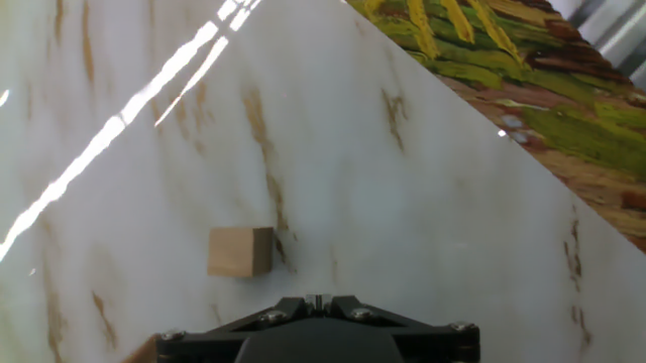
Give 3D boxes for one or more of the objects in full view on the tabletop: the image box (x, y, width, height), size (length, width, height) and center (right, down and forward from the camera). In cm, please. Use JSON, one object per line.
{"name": "brown wooden block", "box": [208, 227, 66, 50], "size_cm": [3.7, 3.0, 2.9], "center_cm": [-5.3, 4.5, 29.9]}

